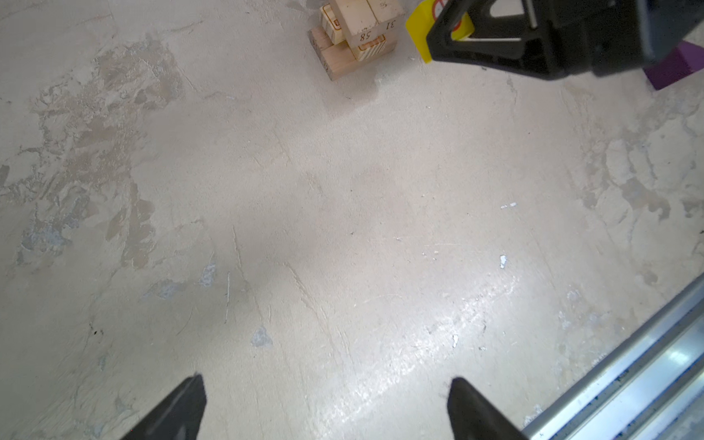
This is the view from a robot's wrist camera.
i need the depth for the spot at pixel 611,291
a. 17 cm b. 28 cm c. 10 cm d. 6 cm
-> b. 28 cm
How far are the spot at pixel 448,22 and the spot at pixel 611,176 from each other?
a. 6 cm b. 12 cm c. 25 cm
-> c. 25 cm
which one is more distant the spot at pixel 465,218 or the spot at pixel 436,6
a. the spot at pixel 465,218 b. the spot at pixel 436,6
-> a. the spot at pixel 465,218
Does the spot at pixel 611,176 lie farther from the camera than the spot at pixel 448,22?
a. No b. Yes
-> b. Yes
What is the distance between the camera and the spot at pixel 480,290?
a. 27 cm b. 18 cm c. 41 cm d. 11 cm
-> a. 27 cm
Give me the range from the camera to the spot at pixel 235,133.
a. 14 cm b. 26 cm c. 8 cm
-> b. 26 cm
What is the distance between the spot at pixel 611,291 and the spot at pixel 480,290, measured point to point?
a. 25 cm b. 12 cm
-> b. 12 cm
